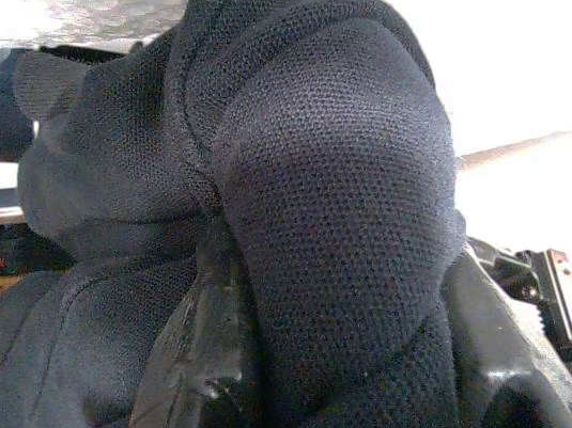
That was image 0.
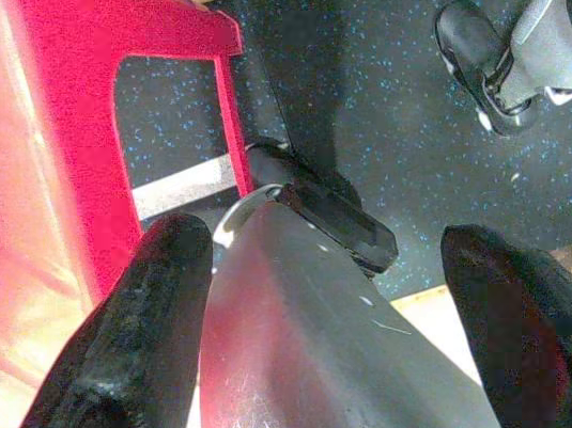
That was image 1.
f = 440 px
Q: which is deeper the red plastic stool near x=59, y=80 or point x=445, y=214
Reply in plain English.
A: point x=445, y=214
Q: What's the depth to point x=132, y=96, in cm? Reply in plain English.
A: Approximately 58.9 centimeters.
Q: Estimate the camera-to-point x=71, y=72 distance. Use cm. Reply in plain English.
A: It's 19.2 centimeters away.
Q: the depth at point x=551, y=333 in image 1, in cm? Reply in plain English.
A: I'd estimate 6.4 centimeters.
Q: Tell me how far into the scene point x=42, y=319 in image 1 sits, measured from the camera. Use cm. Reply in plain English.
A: 19.7 centimeters or so.
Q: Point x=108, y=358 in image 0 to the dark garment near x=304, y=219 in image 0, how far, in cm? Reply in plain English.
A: That's roughly 7.2 centimeters.
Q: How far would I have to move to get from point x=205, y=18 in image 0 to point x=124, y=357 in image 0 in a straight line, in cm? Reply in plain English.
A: About 7.7 centimeters.
